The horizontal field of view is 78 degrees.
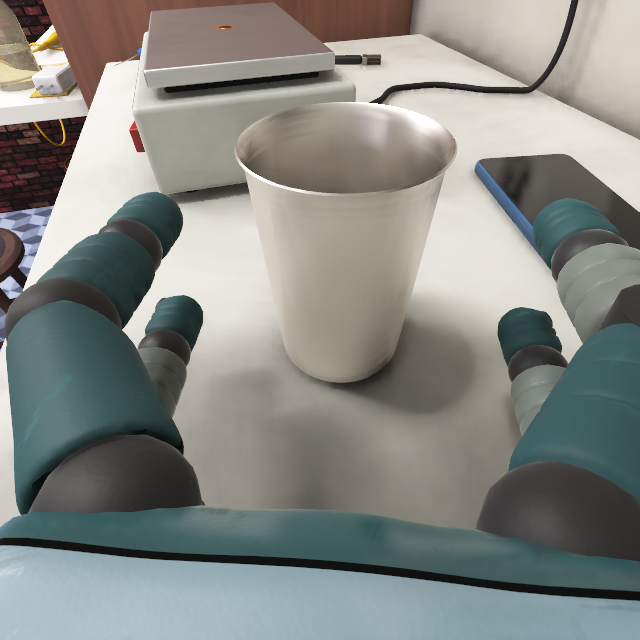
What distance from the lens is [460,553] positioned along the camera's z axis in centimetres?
3.6

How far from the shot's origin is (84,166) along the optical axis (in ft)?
1.043

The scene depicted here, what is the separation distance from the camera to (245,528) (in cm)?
3.8

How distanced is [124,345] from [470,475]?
12.5 centimetres

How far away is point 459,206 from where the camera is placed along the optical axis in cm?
26.4

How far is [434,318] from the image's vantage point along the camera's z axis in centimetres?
19.4

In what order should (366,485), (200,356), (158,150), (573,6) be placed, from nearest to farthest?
(366,485) < (200,356) < (158,150) < (573,6)

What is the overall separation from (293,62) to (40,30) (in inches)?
71.19

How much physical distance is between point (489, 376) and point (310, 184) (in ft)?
0.362

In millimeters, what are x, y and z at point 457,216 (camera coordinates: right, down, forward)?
(89, -67, 256)

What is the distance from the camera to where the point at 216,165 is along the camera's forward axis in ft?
0.867

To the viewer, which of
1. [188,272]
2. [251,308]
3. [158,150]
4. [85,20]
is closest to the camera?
[251,308]

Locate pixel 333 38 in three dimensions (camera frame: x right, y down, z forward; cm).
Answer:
(2.2, -45.4, 63.5)

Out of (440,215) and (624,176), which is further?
(624,176)

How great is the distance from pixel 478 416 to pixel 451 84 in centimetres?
40.4

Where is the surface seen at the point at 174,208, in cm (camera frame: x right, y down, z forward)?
(-4.2, -3.2, 11.4)

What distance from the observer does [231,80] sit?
0.250m

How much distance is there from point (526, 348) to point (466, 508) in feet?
0.192

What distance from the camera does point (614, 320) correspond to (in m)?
0.068

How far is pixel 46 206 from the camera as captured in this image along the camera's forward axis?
187.5 centimetres

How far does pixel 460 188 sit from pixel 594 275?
223 mm

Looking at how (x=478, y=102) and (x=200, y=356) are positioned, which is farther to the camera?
(x=478, y=102)

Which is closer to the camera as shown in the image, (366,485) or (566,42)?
(366,485)
